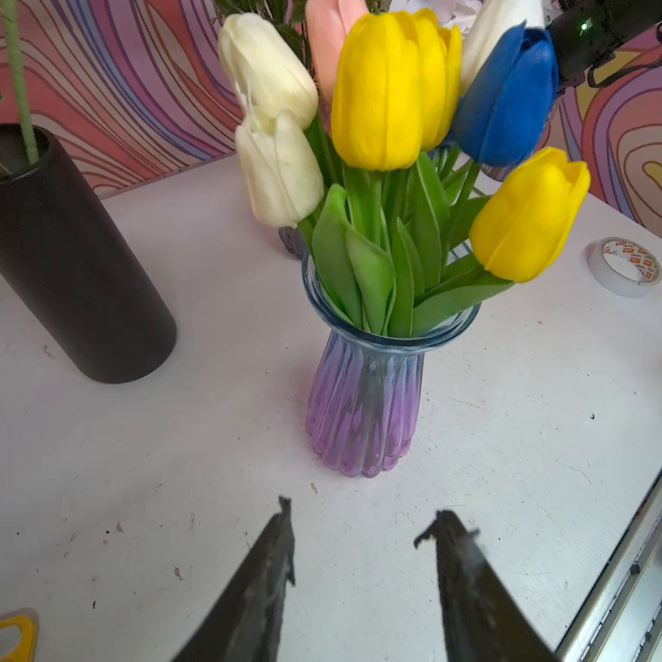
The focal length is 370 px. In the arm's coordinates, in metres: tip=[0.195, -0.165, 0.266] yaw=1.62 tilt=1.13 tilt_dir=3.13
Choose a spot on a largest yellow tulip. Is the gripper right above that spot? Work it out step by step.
Largest yellow tulip: pixel (401, 56)
Going straight down, the gripper lands at: (325, 600)
Error right in the image ≈ 0.006 m
Error up in the image ≈ 0.113 m
Image right, in the arm's axes = (cos(yaw), sin(yaw)) = (cos(1.62), sin(1.62)) = (-0.049, 0.999)
Image up, in the arm's axes = (-sin(yaw), cos(yaw)) = (-0.999, -0.049)
Move = error right × image right + error up × image up = 0.006 × (-0.049, 0.999) + 0.113 × (-0.999, -0.049) = (-0.113, 0.000) m
Target = tip + move = (0.195, -0.165) + (-0.113, 0.000) = (0.082, -0.165) m
Distance to move = √((-0.113)² + 0.000²) = 0.113 m
Lined up (within 0.02 m)? 0.113 ≥ 0.02, so no
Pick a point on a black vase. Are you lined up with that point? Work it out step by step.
Black vase: pixel (37, 222)
Going straight down, the gripper lands at: (325, 600)
Error right in the image ≈ -0.206 m
Error up in the image ≈ 0.181 m
Image right, in the arm's axes = (cos(yaw), sin(yaw)) = (cos(1.62), sin(1.62)) = (-0.049, 0.999)
Image up, in the arm's axes = (-sin(yaw), cos(yaw)) = (-0.999, -0.049)
Move = error right × image right + error up × image up = -0.206 × (-0.049, 0.999) + 0.181 × (-0.999, -0.049) = (-0.171, -0.215) m
Target = tip + move = (0.195, -0.165) + (-0.171, -0.215) = (0.024, -0.380) m
Distance to move = √((-0.171)² + (-0.215)²) = 0.275 m
Lined up (within 0.02 m)? 0.275 ≥ 0.02, so no
